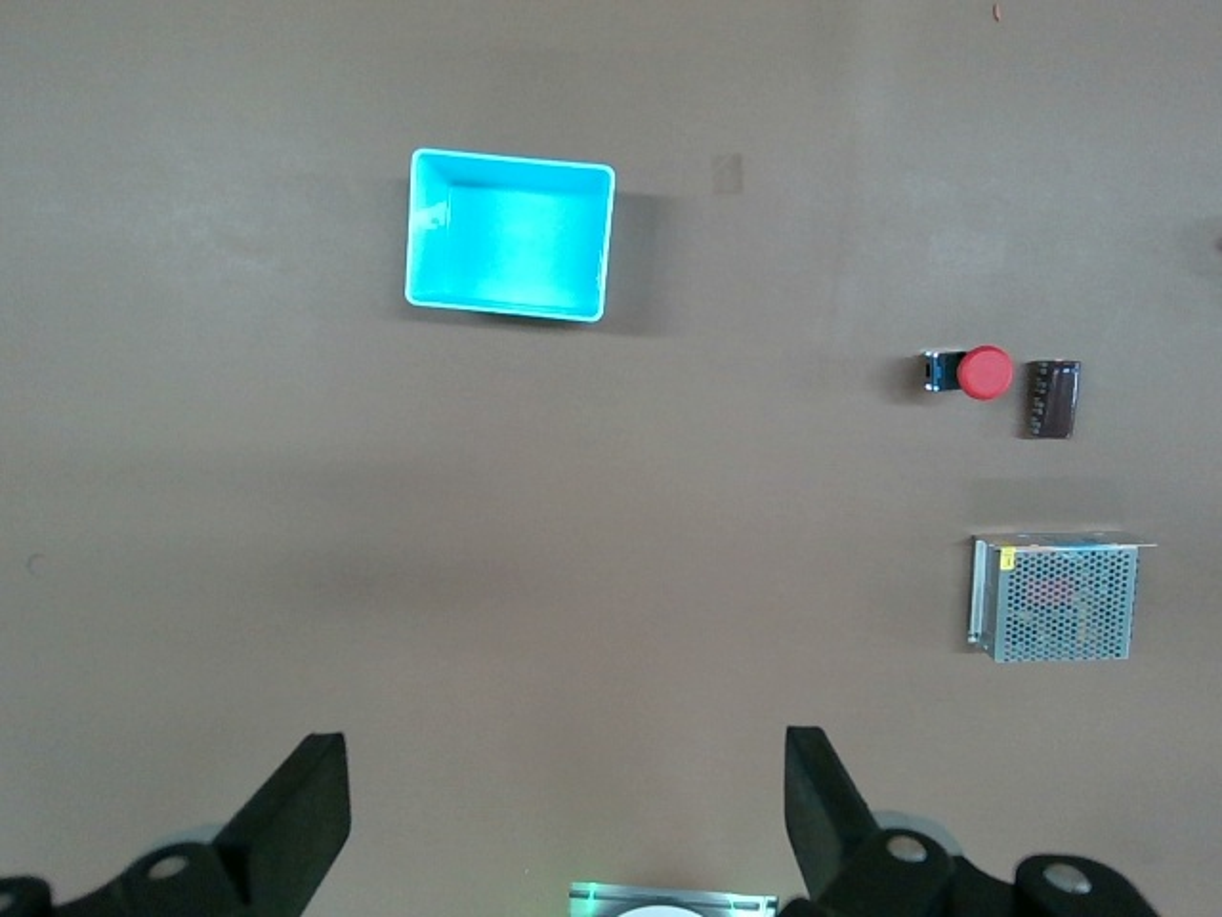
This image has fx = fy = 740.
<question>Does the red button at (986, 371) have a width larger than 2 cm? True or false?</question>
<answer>True.</answer>
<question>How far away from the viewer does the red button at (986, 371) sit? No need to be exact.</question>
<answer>Its depth is about 52 cm.</answer>
